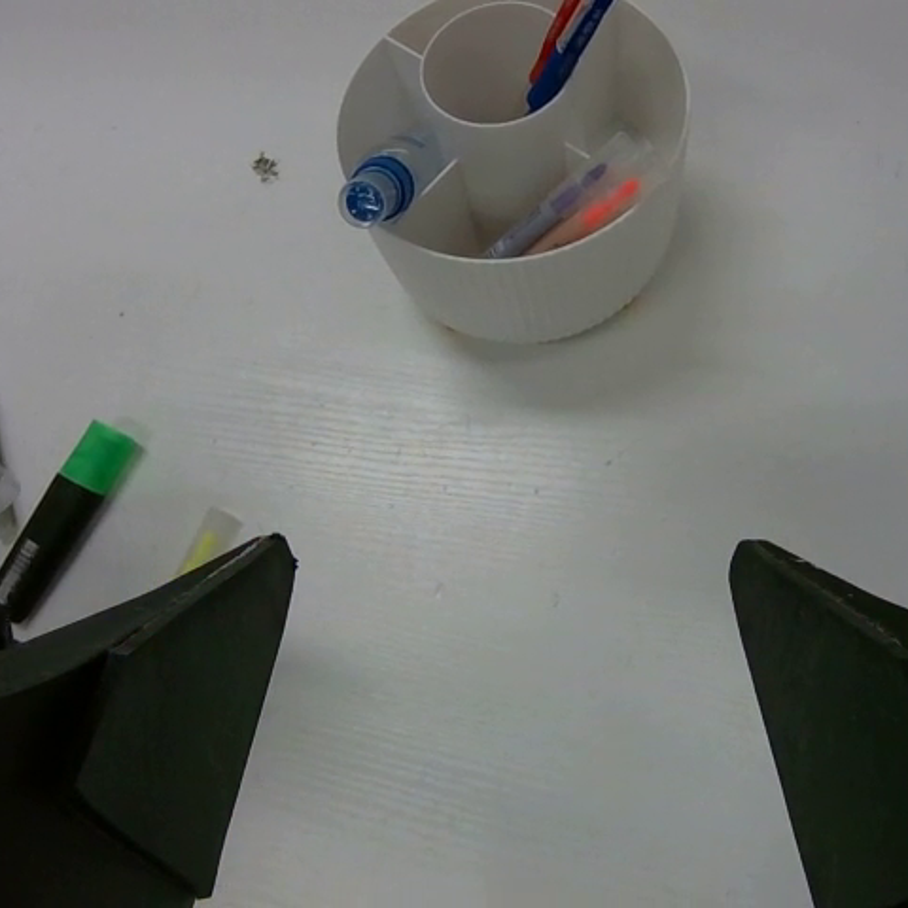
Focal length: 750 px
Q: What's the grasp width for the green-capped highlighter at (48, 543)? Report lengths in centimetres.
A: The width of the green-capped highlighter at (48, 543) is 2.6 centimetres.
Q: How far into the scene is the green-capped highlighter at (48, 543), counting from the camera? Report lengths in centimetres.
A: In camera coordinates, the green-capped highlighter at (48, 543) has a depth of 36.3 centimetres.
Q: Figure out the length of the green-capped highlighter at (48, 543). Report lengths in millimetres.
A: The length of the green-capped highlighter at (48, 543) is about 100 millimetres.
